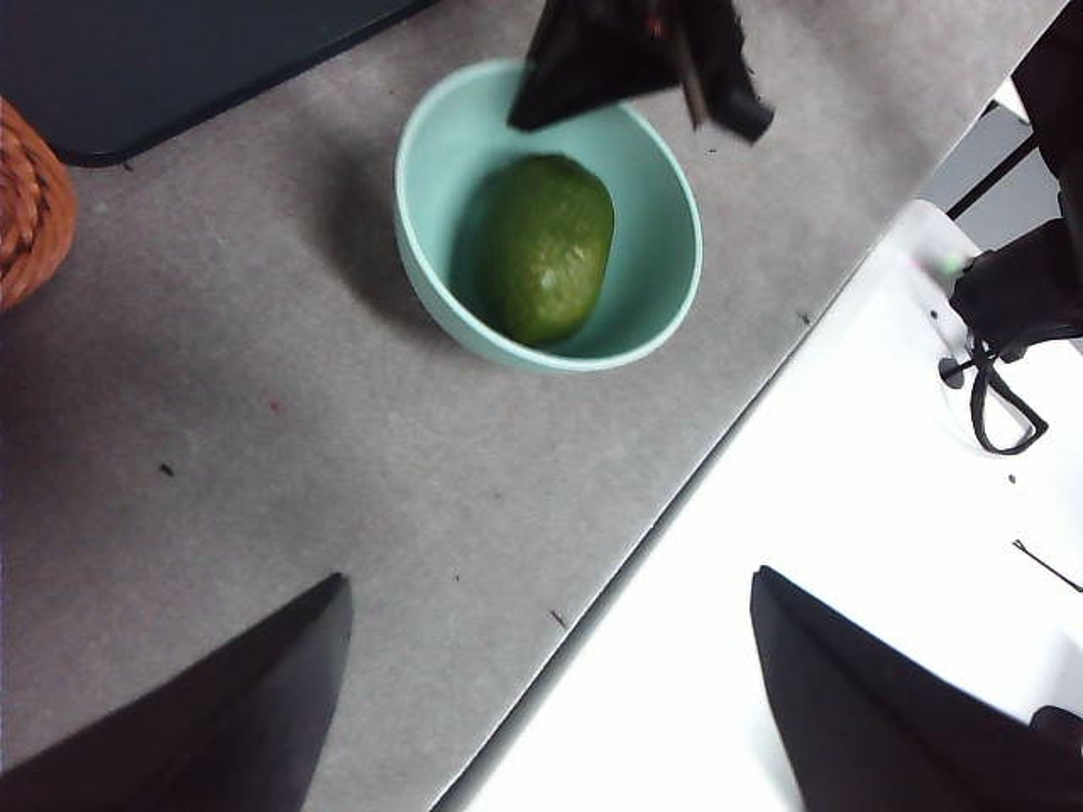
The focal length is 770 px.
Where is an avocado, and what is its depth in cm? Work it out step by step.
Position in the image: (547, 247)
Endpoints: (545, 343), (552, 157)
Size in pixels = √((552 − 545)² + (343 − 157)²) = 186 px
Real size ≈ 7.9 cm
Depth = focal length × real size / size in pixels = 770 × 7.9 / 186 = 32.7 cm
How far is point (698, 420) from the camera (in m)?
0.376
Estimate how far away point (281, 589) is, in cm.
27.8
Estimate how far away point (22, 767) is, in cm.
7.2
